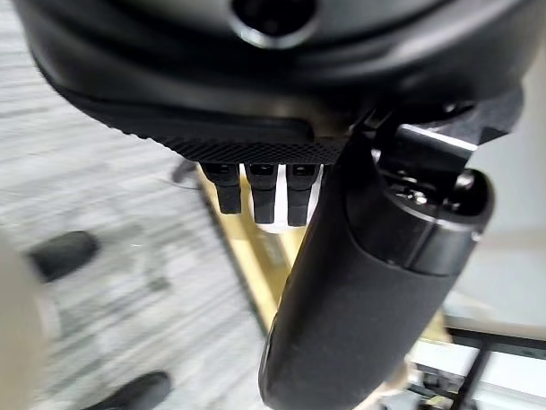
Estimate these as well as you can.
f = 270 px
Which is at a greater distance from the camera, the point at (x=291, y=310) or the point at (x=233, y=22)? the point at (x=291, y=310)
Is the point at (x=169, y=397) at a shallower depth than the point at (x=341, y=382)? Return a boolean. false
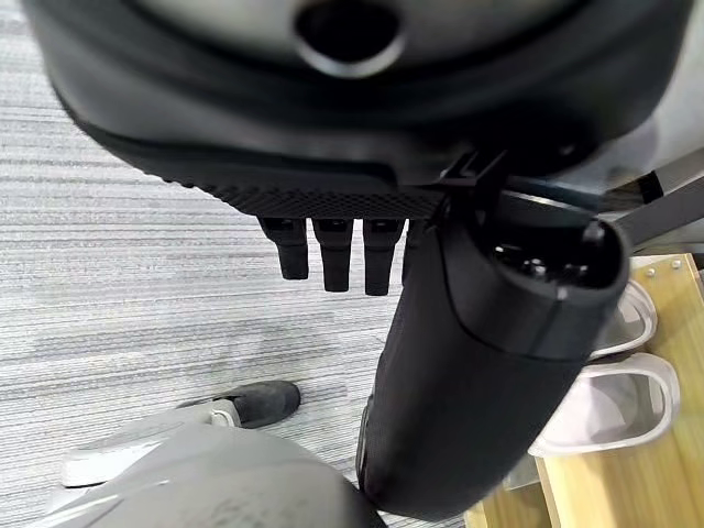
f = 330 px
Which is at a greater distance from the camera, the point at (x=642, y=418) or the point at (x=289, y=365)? the point at (x=289, y=365)
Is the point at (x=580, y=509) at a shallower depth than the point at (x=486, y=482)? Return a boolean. false
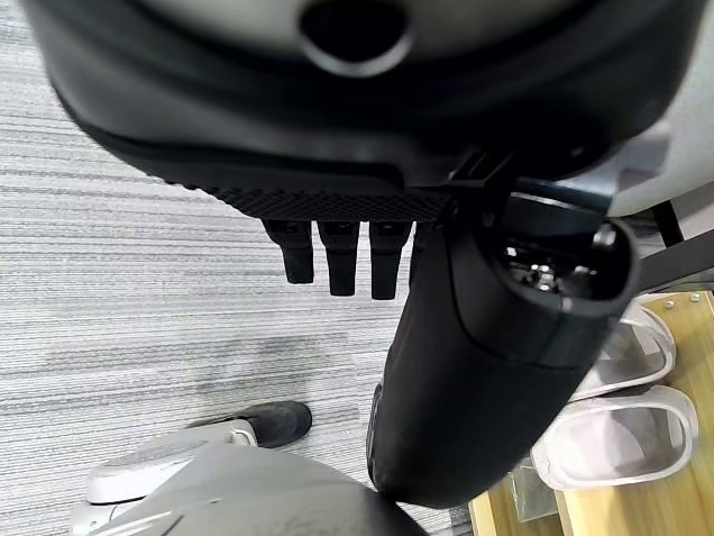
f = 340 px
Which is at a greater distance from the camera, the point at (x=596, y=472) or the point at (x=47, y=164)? the point at (x=47, y=164)
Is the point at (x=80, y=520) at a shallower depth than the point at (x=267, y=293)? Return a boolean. true
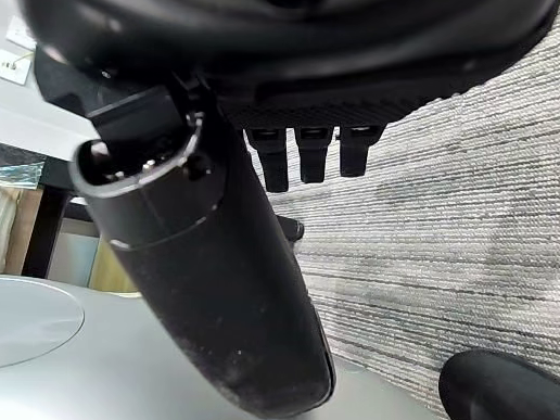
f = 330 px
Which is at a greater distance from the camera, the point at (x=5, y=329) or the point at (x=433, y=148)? the point at (x=433, y=148)
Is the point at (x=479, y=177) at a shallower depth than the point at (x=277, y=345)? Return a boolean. false
